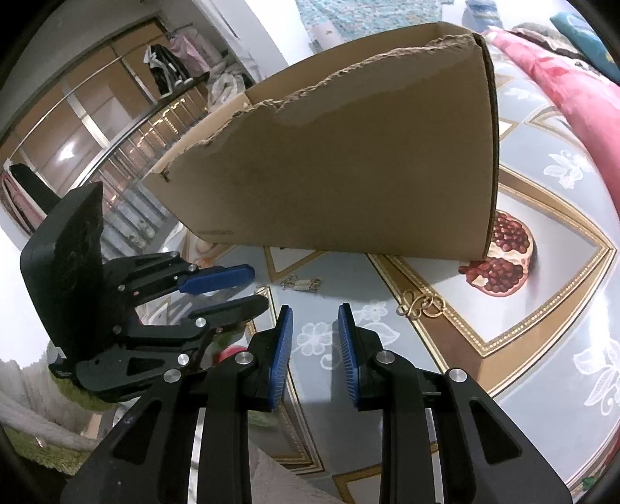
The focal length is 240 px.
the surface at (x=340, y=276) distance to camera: 15.1 cm
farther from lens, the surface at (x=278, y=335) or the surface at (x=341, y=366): the surface at (x=341, y=366)
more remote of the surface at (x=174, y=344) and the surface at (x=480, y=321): the surface at (x=174, y=344)
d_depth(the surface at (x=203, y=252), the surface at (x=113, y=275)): 12.4 cm
